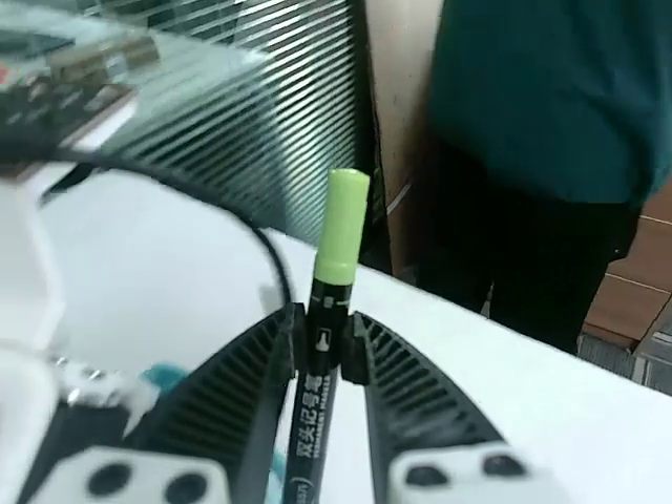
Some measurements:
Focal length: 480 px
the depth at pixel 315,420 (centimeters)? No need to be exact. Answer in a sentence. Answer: Looking through the camera, pixel 315,420 is about 14 cm away.
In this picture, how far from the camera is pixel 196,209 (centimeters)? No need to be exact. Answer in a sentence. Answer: The distance from the camera to pixel 196,209 is 58 cm.
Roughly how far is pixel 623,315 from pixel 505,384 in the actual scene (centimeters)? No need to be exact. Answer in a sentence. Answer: distance from pixel 623,315 to pixel 505,384 is roughly 107 cm
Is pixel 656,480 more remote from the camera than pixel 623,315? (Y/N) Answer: N
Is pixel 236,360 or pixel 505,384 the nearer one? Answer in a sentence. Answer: Comparing pixel 236,360 with pixel 505,384, the nearer to the camera is pixel 236,360.
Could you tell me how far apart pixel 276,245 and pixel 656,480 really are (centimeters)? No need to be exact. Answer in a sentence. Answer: From pixel 276,245 to pixel 656,480 it is 39 cm.
